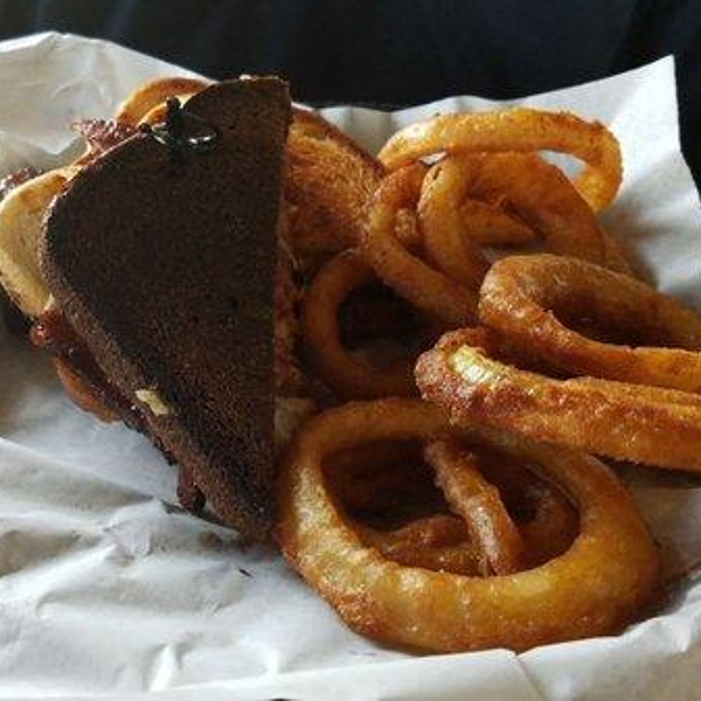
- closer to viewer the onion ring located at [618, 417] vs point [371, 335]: The onion ring located at [618, 417]
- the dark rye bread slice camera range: 46.4 centimeters
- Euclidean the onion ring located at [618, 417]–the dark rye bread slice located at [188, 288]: 12.7 centimeters
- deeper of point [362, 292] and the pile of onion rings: Point [362, 292]
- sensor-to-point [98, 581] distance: 42.5 centimeters
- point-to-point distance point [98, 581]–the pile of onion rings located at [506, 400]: 11.4 centimeters
